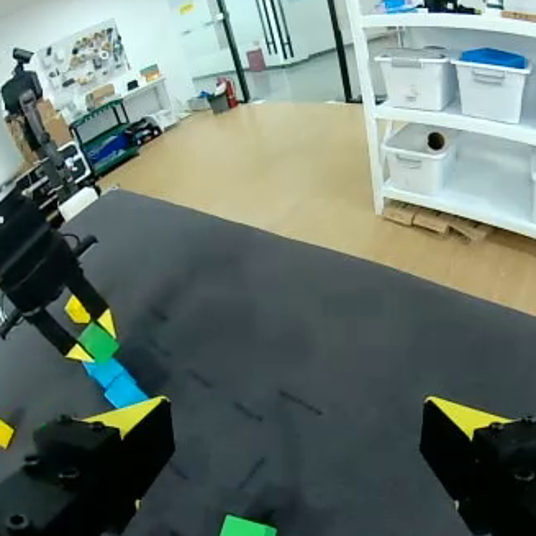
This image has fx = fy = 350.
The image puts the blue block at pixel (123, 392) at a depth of 28.8 cm.
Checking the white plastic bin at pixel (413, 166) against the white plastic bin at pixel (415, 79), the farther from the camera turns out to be the white plastic bin at pixel (413, 166).
